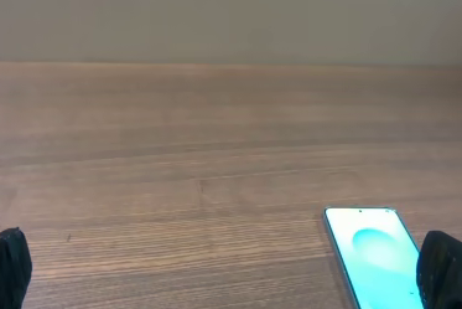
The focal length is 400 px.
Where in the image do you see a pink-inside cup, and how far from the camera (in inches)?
Not in view.
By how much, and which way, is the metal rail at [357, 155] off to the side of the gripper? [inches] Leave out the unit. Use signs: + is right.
No metal rail in view.
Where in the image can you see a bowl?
Not in frame.
